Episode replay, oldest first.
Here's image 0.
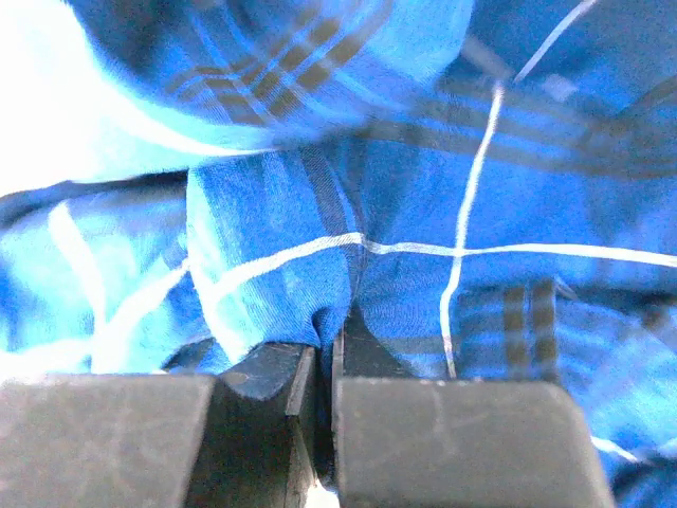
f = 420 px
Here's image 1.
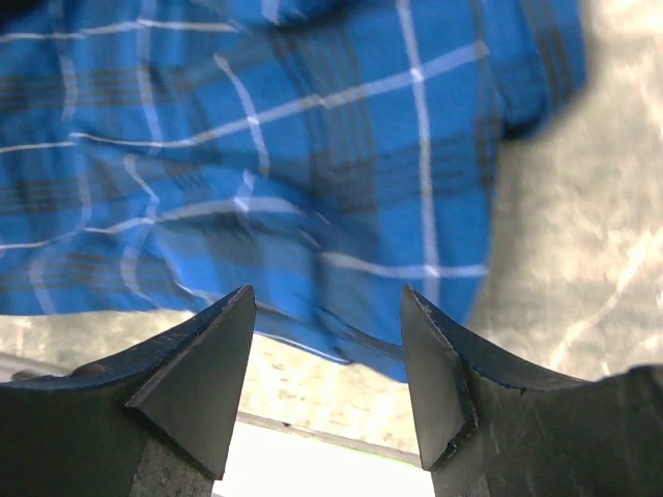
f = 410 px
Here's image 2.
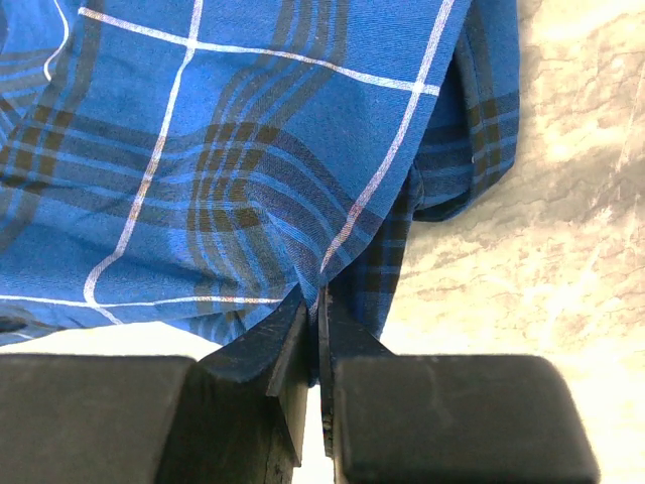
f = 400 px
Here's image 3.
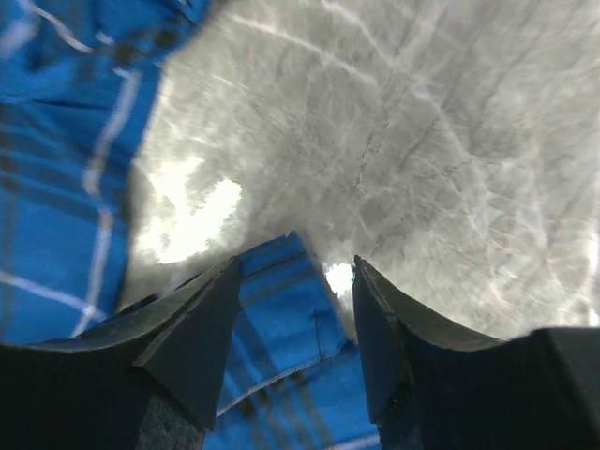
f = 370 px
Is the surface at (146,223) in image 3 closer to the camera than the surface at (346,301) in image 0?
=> No
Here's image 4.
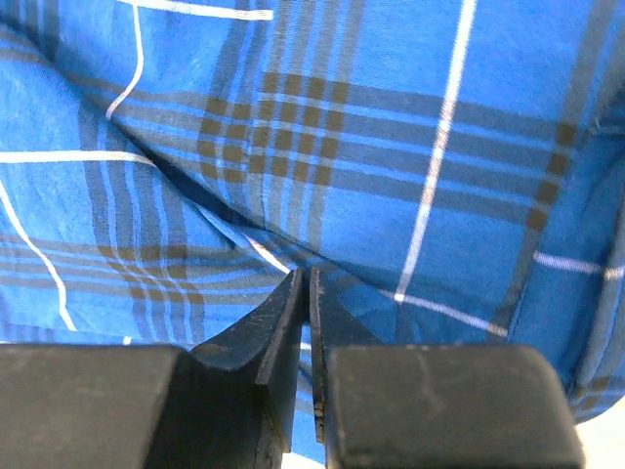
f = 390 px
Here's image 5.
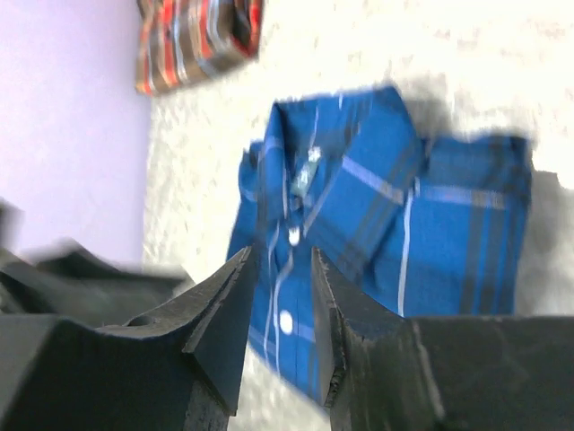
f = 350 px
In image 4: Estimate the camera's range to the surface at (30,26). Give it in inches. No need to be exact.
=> 7
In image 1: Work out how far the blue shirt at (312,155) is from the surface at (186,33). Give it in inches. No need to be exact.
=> 6
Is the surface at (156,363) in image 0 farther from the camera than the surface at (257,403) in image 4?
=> Yes
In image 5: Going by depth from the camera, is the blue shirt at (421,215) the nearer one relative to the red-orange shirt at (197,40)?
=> Yes
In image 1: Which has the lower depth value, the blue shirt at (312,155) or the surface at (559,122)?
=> surface at (559,122)
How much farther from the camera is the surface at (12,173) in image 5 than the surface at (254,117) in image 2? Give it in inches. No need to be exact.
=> 16
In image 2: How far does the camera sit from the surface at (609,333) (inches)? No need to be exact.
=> 8
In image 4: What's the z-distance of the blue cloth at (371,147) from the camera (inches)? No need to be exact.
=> 6
